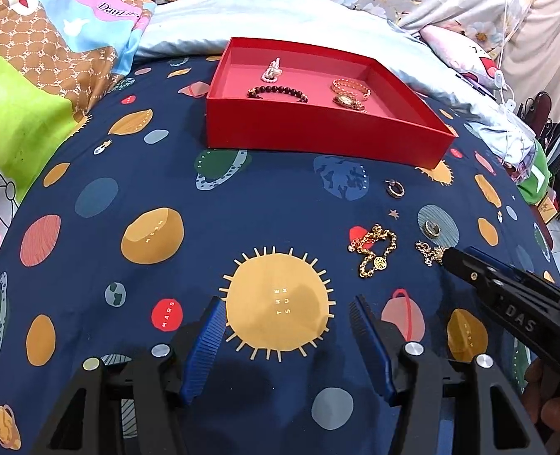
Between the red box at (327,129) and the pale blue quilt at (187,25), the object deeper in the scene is the pale blue quilt.
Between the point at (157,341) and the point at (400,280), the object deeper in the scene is the point at (400,280).
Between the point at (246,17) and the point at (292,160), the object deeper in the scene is the point at (246,17).
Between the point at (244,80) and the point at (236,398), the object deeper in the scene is the point at (244,80).
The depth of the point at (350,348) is 13.1 centimetres.
